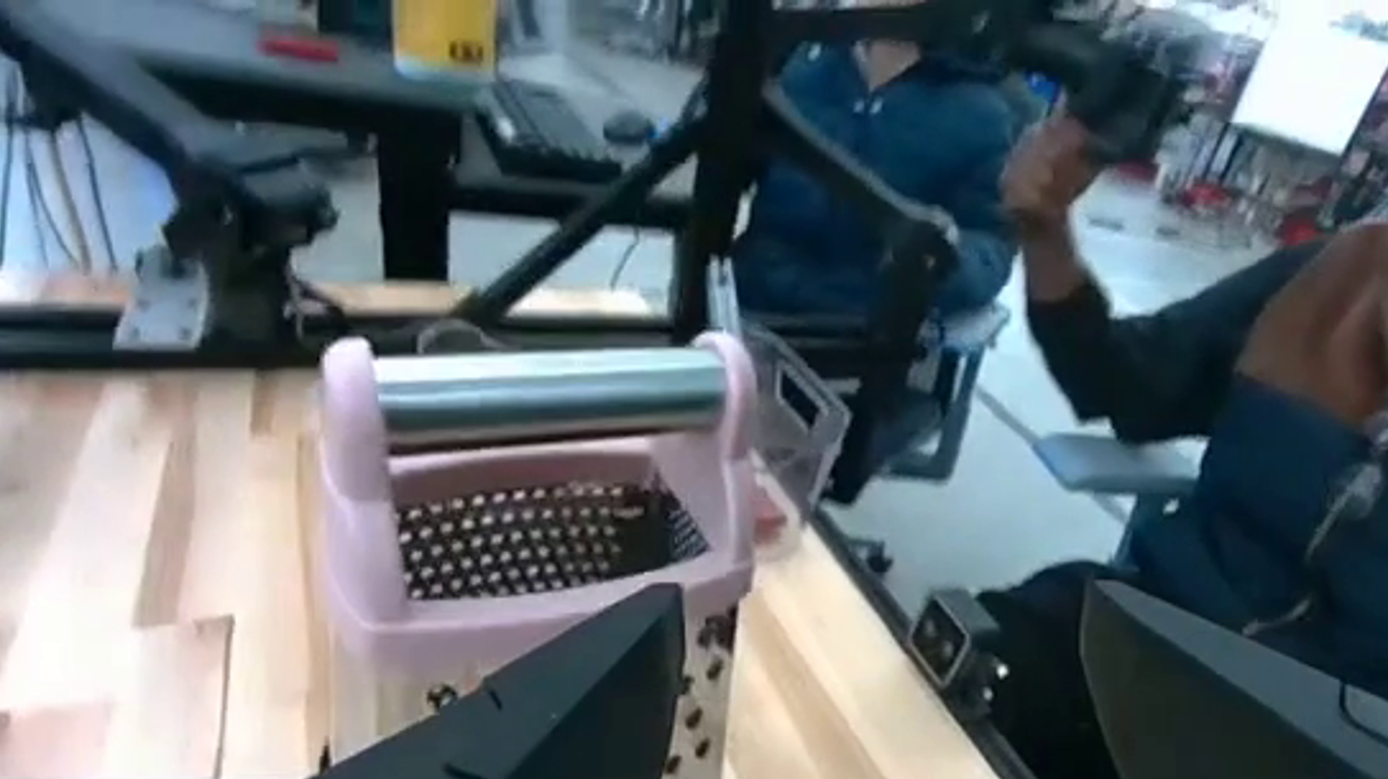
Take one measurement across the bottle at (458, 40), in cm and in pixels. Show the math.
Actual span ≈ 10.8 cm
Edges: (394, 40), (494, 40)
Span in pixels = 494 − 394 = 100 px
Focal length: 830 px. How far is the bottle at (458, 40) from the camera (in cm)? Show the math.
Distance from the camera = focal length × actual span / span in pixels = 830 × 10.8 / 100 = 89.6 cm
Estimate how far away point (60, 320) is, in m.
0.604
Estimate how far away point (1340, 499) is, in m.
0.703
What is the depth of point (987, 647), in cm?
48.5
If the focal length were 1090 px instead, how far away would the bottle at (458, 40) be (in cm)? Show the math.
Distance from the camera = focal length × actual span / span in pixels = 1090 × 10.8 / 100 = 117.7 cm
